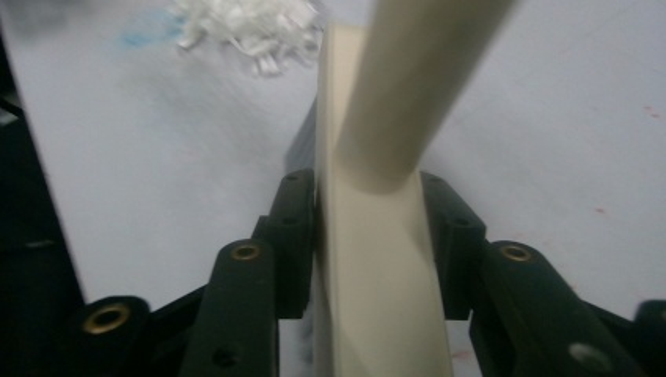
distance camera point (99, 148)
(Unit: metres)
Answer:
It's roughly 0.213 m from the lens.
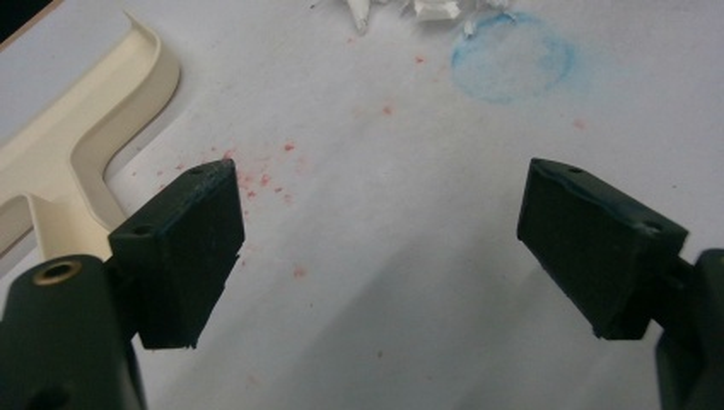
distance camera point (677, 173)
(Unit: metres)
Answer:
It's roughly 0.110 m from the lens.
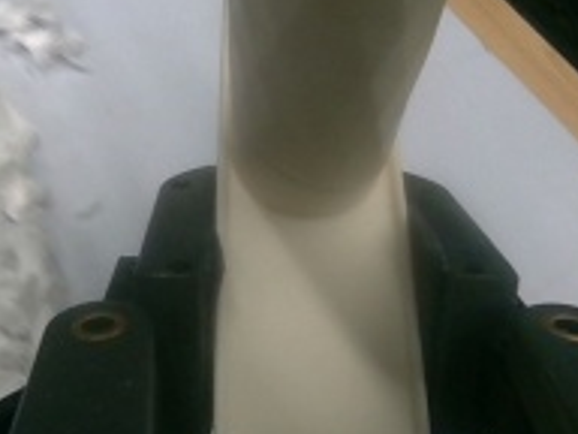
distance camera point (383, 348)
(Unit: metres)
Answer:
It's roughly 0.084 m from the lens.
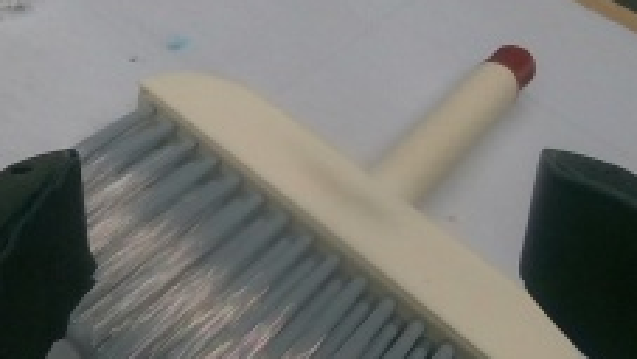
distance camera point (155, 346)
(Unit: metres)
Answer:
It's roughly 0.150 m from the lens.
